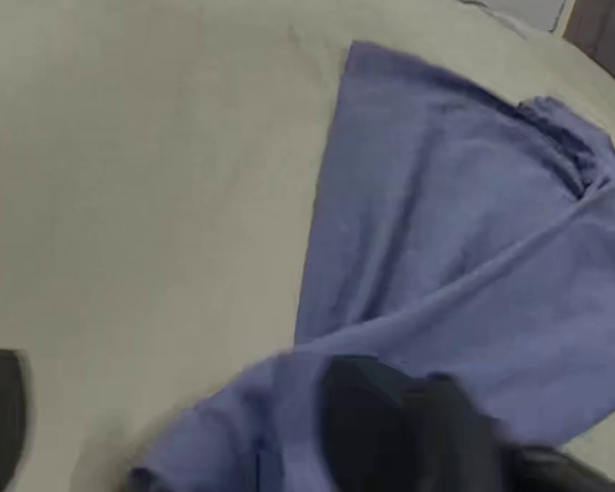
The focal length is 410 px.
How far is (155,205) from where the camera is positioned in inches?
7.86

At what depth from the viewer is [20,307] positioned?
140 millimetres

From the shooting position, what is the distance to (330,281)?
0.198m

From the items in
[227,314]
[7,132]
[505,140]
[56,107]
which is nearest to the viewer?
[227,314]

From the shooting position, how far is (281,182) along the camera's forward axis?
0.788 ft

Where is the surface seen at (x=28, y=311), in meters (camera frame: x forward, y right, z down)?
(0.141, -0.112, 0.032)

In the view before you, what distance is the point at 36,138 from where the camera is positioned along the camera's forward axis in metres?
0.204

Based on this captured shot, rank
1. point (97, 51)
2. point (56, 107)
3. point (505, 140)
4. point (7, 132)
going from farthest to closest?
point (505, 140) > point (97, 51) > point (56, 107) > point (7, 132)

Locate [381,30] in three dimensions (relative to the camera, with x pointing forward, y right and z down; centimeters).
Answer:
(50.8, 11.7, -28.2)

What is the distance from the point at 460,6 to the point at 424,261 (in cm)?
88.4

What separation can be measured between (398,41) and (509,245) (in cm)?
35.7

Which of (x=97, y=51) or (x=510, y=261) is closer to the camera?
(x=510, y=261)

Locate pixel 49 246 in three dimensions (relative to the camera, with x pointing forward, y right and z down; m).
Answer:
(0.163, -0.118, 0.003)

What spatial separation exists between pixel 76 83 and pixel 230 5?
271 millimetres

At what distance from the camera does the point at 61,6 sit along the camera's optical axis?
13.59 inches

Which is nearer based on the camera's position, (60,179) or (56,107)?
(60,179)

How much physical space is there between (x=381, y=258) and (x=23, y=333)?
17.3 cm

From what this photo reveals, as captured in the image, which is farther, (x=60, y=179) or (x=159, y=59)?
(x=159, y=59)

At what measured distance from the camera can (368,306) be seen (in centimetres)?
19.4

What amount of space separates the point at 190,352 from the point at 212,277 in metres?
0.039

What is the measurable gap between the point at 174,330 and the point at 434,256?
0.144 metres

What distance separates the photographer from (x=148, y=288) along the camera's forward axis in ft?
0.554

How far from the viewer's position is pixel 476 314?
209 mm
